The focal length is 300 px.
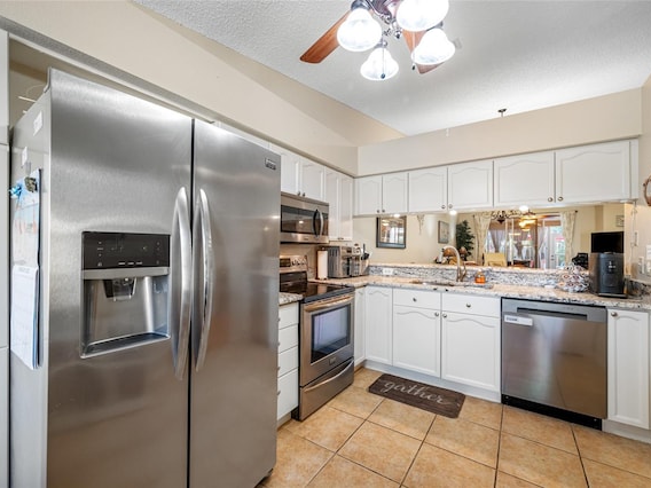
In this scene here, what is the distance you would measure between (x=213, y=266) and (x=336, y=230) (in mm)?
2124

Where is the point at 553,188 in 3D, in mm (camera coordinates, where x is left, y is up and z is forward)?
(-1917, 468, 2541)

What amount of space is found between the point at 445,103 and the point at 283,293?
2564 millimetres

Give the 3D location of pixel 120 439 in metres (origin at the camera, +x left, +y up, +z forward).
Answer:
(0.69, -0.66, 1.02)

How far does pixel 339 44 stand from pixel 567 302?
90.9 inches

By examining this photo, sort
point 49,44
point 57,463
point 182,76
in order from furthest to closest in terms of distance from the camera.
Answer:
point 182,76 → point 49,44 → point 57,463

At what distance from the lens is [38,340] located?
35.9 inches

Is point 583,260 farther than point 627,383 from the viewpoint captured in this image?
Yes

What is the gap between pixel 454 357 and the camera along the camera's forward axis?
262cm

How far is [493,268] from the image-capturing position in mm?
3067

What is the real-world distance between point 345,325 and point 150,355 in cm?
184

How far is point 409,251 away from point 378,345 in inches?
78.4

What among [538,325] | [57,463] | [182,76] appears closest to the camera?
[57,463]

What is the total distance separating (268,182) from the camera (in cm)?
159

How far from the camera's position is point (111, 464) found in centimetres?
100

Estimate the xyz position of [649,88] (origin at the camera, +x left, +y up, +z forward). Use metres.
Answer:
(-2.23, 1.07, 2.07)

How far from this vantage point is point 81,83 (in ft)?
3.05

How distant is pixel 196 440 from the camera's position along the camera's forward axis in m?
1.25

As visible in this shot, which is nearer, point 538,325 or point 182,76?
point 182,76

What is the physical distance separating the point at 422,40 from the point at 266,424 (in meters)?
2.15

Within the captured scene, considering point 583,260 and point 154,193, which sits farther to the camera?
point 583,260

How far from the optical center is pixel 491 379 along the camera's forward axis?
2.47 metres

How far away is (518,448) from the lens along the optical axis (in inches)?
75.8
